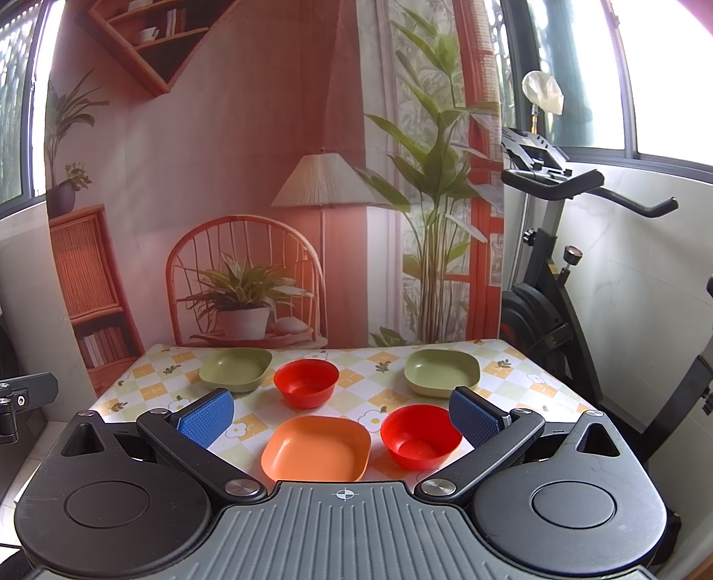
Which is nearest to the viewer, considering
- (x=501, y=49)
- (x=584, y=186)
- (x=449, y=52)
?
(x=584, y=186)

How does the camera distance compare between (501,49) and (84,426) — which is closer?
(84,426)

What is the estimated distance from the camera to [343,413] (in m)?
0.57

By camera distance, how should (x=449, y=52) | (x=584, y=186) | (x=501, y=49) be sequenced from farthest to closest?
(x=501, y=49) > (x=449, y=52) > (x=584, y=186)

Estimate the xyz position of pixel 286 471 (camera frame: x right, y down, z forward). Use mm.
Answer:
(-79, 232, 440)

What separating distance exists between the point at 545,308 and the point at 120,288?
3.937 ft

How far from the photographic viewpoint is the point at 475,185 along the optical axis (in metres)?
0.80

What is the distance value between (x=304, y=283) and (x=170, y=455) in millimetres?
806

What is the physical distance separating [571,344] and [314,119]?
34.59 inches

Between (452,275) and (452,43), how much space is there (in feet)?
2.21

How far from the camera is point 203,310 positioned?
0.86 meters

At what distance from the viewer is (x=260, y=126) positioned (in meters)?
0.68

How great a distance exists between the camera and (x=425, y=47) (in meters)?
0.65

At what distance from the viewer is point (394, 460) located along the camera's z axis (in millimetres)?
443

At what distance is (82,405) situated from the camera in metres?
1.17

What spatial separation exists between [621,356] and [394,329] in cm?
79.3

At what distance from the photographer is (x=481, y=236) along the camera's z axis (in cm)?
85.1

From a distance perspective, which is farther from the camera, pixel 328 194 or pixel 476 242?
pixel 476 242

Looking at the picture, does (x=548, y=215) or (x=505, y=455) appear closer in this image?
(x=505, y=455)

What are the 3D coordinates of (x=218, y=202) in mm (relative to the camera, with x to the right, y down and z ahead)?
(-293, -259, 731)

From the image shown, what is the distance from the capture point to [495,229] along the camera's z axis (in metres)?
0.85

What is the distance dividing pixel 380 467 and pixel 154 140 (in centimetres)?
84.0

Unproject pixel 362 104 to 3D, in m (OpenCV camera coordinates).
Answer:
(0.050, -0.498, 0.693)
